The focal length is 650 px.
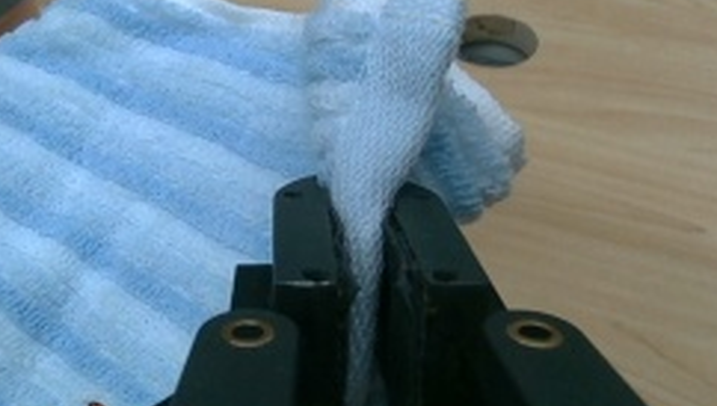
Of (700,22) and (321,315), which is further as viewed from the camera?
(700,22)

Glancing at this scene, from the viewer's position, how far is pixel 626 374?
0.752 ft

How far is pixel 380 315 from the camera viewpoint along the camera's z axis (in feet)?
0.30

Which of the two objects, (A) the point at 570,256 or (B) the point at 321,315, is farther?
(A) the point at 570,256

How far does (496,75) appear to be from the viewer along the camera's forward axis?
33.8 cm

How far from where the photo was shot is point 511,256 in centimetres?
26.3

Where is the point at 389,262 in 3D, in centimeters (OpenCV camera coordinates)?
(0.4, 0.8, 9.0)

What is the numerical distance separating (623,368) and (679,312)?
0.03m

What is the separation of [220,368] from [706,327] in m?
0.23

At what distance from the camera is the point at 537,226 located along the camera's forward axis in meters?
0.27

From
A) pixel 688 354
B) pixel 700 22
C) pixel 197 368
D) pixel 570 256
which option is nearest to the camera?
pixel 197 368

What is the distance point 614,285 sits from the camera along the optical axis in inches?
9.95

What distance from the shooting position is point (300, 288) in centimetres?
7.6

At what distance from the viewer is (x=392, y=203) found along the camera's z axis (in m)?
0.10

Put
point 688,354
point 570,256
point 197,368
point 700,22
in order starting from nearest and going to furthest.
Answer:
point 197,368, point 688,354, point 570,256, point 700,22

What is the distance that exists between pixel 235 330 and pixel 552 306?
19.9 cm

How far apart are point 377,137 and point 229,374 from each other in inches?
1.85

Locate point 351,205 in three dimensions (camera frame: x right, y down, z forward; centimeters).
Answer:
(-0.1, 0.0, 9.4)

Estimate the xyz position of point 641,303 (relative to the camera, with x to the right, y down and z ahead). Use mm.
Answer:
(103, 37, 247)

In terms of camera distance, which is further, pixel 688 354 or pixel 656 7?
pixel 656 7

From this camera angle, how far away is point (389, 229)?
92 millimetres

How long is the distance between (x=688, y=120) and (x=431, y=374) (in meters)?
0.28

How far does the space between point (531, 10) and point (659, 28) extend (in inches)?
2.61
